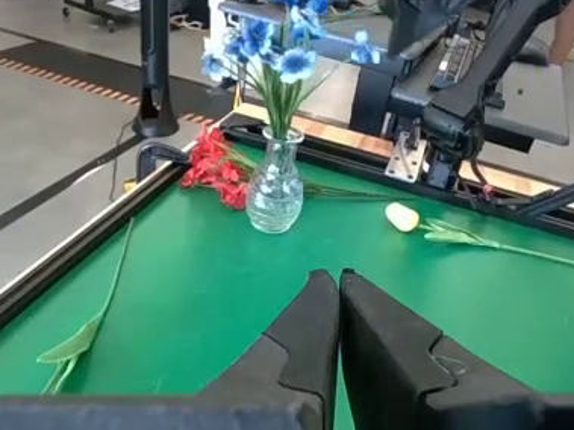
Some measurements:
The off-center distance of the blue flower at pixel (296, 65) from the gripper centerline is 11 mm to the left.
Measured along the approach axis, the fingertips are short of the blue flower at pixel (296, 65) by 382 mm.
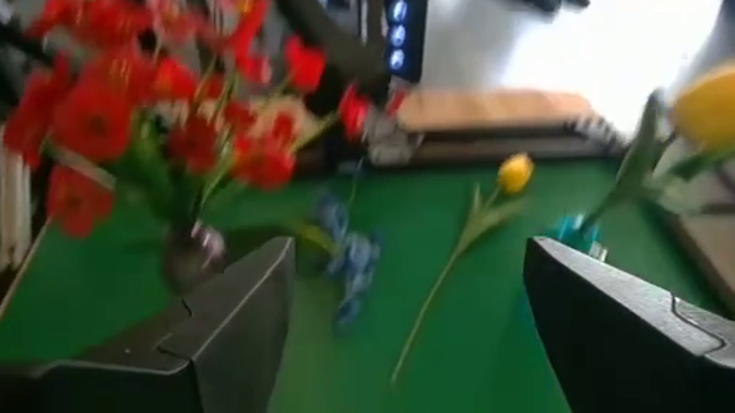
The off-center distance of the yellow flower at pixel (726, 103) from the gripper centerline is 151 mm to the right.
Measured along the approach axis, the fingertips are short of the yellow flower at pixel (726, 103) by 122 mm.
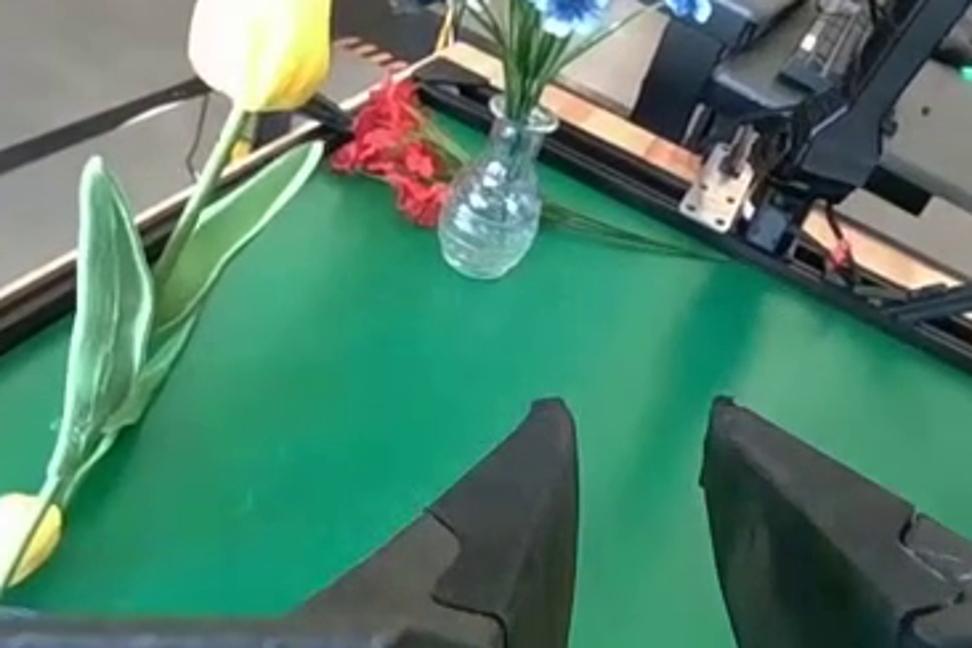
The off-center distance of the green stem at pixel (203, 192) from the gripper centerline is 105 mm to the left.
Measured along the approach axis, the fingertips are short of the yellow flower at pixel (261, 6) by 117 mm.
